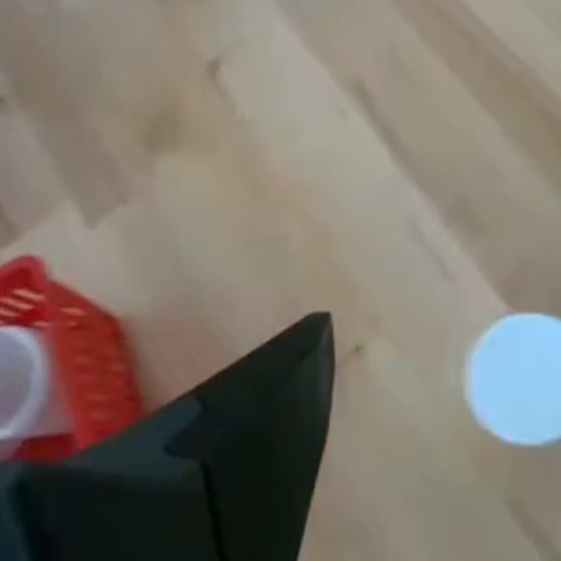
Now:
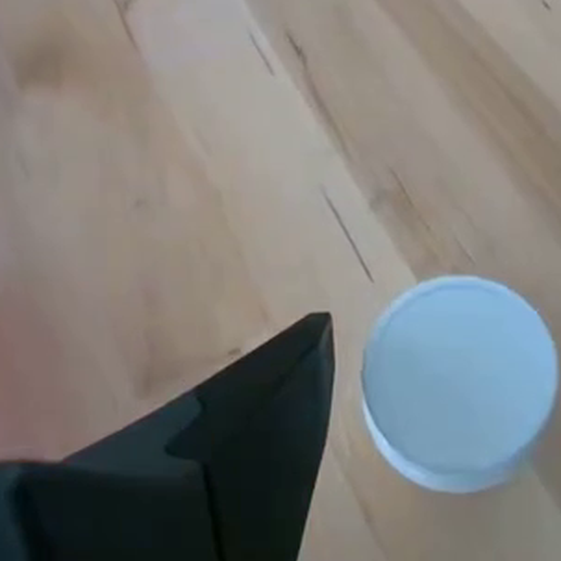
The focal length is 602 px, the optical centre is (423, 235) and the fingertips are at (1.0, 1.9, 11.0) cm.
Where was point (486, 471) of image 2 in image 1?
[550, 442]
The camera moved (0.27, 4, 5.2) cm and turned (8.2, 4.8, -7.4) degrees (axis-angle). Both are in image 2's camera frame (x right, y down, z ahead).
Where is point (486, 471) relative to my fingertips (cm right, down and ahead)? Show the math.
In image 1: (550, 442)
Lens distortion: small
Without the rotation = (550, 442) rotated by (-8.2, -4.8, 7.4) degrees = (470, 553)
Shift in y = 553 − 471 = 82 px
Pixels from centre = 553 − 235 = 318 px
Depth = (focal length × move down − pixels from centre × move ahead) / shift = (602 × 4 − 318 × 5.2) / 82 = (2408 − 1653.6) / 82 = 754.4 / 82 = 9.2 cm
Right of the camera = (x − centre x) × depth / focal length = (486 − 423) × 9.2 / 602 = 1.0 cm
Down from the camera = (y − centre y) × depth / focal length = (471 − 235) × 9.2 / 602 = 3.6 cm
From the fingertips = (right, down, depth) − fingertips = (1.0, 3.6, 9.2) − (1.0, 1.9, 11.0) = (0.0, 1.7, -1.8) cm
Between the fingers? maybe
